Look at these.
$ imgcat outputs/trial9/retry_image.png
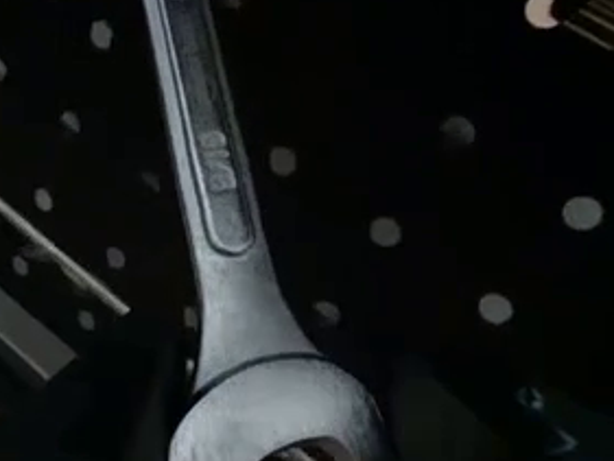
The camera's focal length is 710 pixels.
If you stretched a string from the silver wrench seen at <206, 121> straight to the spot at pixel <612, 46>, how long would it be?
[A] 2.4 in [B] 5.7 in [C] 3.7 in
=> [C]
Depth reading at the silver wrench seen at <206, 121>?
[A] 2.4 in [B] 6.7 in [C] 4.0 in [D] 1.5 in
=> [C]
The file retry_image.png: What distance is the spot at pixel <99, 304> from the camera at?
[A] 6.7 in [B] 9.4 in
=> [B]
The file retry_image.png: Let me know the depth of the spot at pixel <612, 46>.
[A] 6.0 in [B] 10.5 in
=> [A]
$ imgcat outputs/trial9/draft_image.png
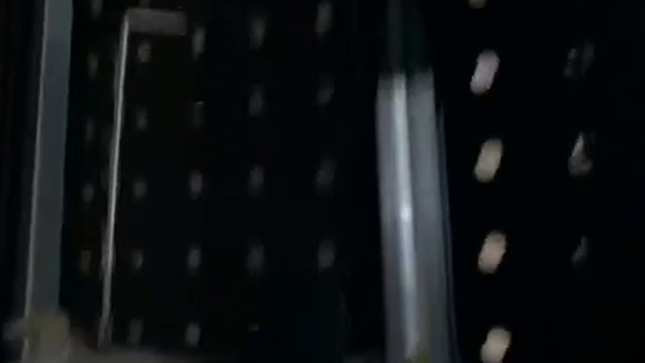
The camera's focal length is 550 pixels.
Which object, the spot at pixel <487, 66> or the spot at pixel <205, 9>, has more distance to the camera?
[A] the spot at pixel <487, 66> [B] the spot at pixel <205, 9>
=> [B]
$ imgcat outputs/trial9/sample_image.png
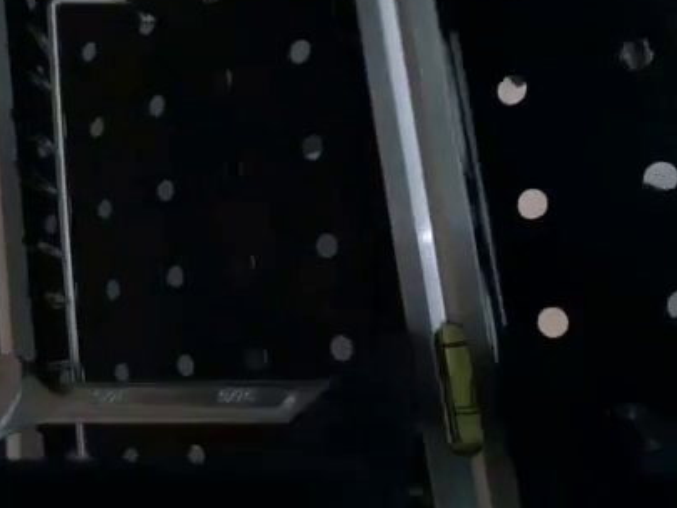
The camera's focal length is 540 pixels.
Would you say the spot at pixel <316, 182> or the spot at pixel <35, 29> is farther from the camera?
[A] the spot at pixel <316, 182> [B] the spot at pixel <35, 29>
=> [B]
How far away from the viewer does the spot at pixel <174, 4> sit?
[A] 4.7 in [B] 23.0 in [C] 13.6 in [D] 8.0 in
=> [D]
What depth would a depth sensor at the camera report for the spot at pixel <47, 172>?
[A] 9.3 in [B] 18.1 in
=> [A]
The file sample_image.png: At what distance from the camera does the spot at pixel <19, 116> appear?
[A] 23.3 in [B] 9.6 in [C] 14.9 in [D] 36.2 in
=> [B]
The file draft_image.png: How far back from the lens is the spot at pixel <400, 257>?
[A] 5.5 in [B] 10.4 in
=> [A]
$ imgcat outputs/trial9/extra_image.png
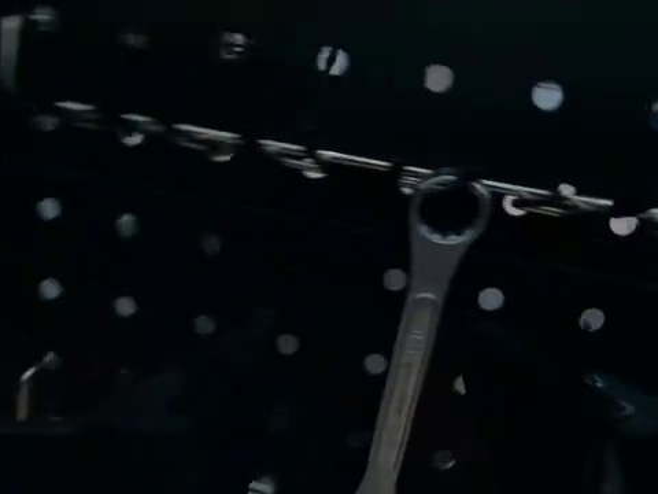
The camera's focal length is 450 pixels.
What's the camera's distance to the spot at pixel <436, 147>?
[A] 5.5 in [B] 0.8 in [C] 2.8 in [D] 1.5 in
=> [A]
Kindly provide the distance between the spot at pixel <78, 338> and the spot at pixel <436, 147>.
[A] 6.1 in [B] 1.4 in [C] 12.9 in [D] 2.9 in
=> [A]
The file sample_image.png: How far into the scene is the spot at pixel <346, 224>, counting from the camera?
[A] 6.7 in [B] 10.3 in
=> [A]
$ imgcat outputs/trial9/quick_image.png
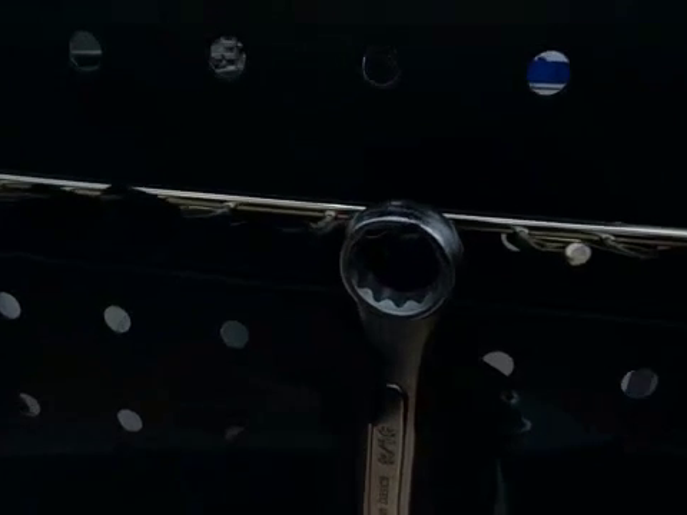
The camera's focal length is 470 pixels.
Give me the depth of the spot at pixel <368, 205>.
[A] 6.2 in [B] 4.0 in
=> [B]
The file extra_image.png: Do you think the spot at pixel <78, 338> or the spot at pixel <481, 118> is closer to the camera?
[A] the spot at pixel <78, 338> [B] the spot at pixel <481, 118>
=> [B]
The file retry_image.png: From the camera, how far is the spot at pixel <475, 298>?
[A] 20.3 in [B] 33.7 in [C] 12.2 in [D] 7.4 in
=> [D]
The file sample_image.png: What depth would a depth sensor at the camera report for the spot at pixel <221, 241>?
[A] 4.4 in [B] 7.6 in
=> [B]
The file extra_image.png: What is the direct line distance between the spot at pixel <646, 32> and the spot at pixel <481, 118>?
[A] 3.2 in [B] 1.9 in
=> [B]
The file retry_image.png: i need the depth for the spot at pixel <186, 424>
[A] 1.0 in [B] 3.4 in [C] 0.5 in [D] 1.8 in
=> [B]
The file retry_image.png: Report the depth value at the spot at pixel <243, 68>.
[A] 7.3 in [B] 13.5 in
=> [A]
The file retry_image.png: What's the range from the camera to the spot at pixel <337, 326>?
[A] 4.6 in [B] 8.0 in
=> [B]
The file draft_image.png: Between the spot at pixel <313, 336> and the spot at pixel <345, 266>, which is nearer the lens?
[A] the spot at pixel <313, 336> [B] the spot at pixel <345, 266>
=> [A]
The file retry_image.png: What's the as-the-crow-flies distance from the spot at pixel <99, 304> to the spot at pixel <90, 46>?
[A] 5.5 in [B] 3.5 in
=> [B]
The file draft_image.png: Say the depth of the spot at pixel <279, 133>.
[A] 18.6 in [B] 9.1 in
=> [B]
